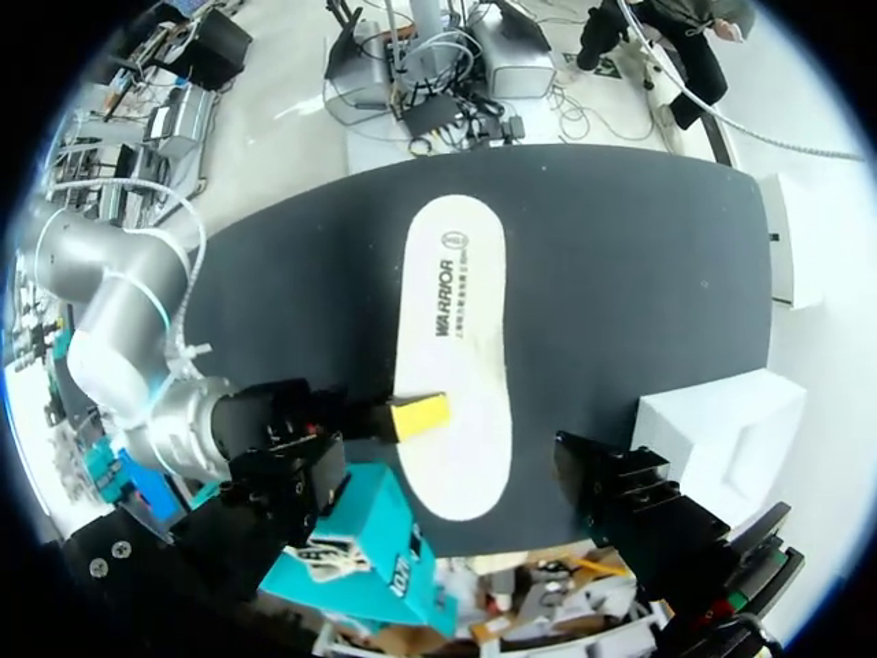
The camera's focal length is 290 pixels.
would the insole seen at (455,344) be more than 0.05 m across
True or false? True
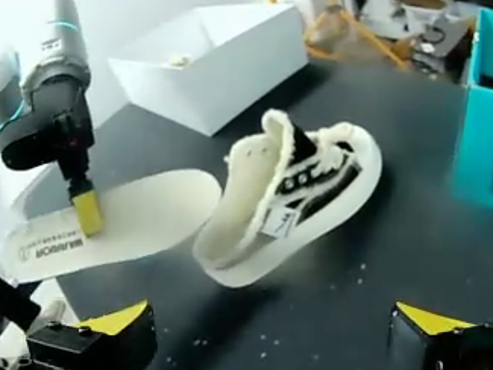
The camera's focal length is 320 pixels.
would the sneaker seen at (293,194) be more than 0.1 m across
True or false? True
